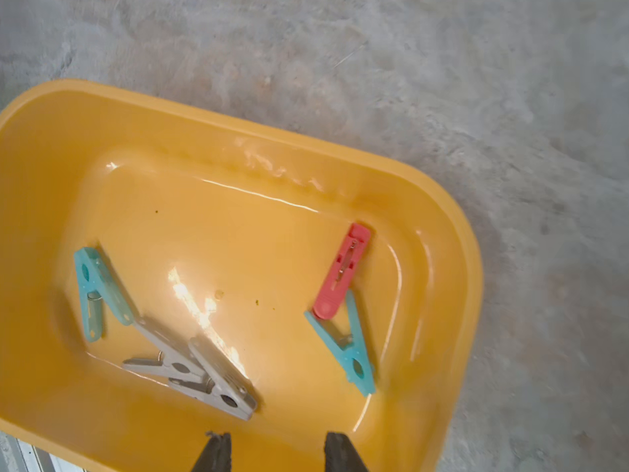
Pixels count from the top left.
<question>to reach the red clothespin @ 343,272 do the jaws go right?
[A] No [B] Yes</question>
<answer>B</answer>
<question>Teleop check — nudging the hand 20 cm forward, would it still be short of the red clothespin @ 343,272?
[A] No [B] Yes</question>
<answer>A</answer>
